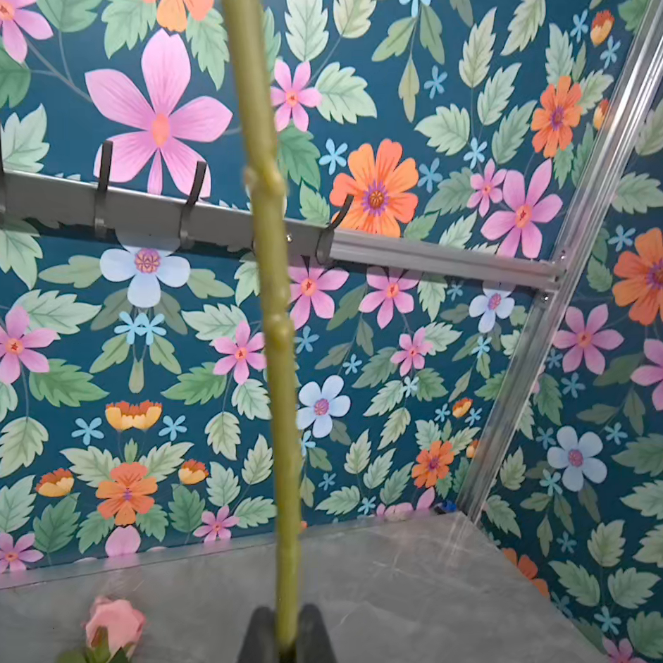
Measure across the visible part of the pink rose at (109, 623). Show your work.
True size ~ 5.1 cm
Opposite edges: (90, 616), (140, 635)
Apparent size = sqrt((140 - 90)**2 + (635 - 616)**2) = 53 px
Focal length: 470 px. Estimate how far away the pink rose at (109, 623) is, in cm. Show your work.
Depth = focal length * true size / apparent size = 470 * 5.1 / 53 = 45.2 cm
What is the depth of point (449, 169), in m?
0.573
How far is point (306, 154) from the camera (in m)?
0.497
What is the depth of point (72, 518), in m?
0.551
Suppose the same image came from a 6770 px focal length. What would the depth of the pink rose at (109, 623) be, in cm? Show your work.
Depth = focal length * true size / apparent size = 6770 * 5.1 / 53 = 651.5 cm
